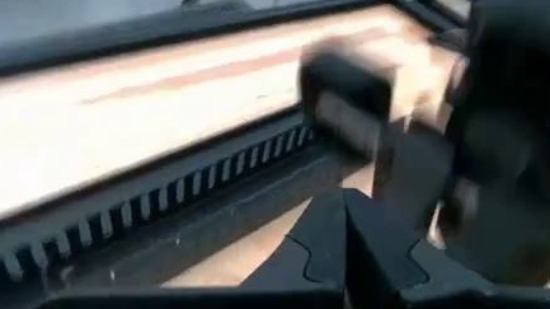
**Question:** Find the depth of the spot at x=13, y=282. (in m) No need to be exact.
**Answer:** 0.28 metres

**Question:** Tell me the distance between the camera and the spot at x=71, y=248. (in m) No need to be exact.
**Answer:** 0.29 metres

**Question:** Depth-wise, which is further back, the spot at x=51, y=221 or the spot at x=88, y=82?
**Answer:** the spot at x=88, y=82

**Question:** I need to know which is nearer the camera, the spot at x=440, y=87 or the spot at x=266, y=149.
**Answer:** the spot at x=266, y=149

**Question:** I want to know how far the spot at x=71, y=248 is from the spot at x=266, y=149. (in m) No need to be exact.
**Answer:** 0.17 metres

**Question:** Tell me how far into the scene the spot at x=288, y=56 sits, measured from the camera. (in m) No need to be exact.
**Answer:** 0.54 metres

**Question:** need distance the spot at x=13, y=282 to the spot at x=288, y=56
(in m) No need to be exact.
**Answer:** 0.39 metres

